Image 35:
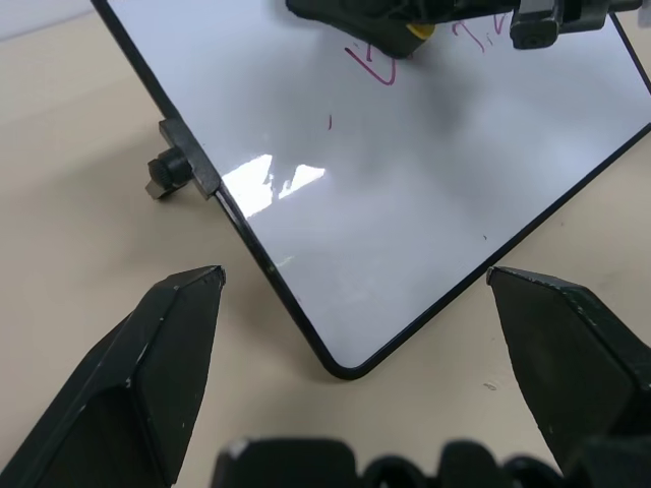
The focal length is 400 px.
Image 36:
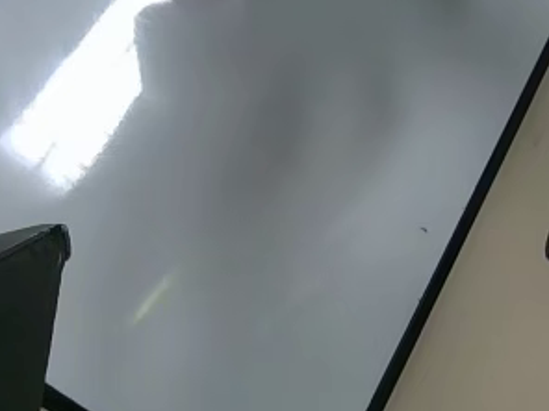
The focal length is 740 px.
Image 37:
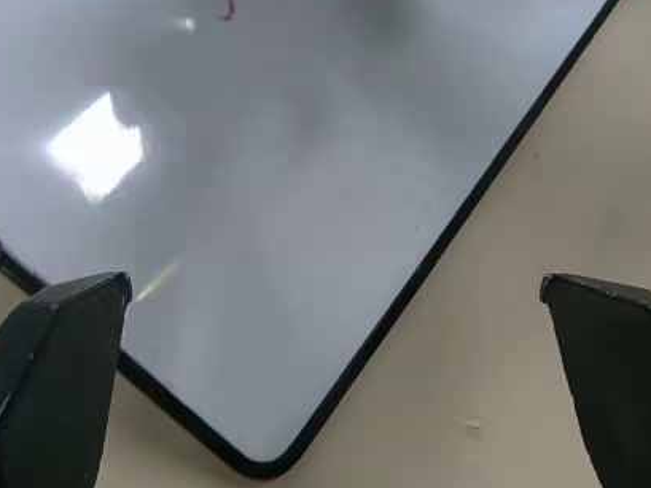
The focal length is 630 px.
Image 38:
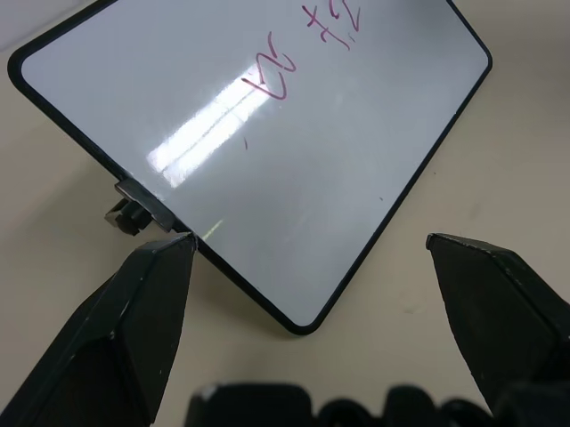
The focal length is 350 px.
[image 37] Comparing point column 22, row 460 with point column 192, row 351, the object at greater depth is point column 192, row 351.
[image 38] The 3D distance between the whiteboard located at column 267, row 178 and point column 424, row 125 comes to 4.7 inches.
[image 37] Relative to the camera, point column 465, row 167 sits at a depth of 7.7 inches.
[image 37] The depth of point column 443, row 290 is 7.8 inches.
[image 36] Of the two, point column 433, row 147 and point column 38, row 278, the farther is point column 433, row 147.
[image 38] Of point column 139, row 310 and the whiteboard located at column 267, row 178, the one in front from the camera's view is point column 139, row 310.
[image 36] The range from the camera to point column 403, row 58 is 9.0 inches.
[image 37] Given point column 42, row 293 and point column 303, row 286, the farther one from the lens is point column 303, row 286.
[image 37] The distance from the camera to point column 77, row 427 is 3.0 inches.
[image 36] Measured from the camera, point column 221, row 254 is 7.8 inches away.
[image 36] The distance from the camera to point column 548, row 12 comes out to 9.8 inches.
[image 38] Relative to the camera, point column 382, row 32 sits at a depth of 8.6 inches.
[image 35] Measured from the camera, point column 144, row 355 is 2.5 inches away.
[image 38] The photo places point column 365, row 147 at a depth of 7.9 inches.
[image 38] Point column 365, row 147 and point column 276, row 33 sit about 3.1 inches from each other.
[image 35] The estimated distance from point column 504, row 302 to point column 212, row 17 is 6.3 inches.
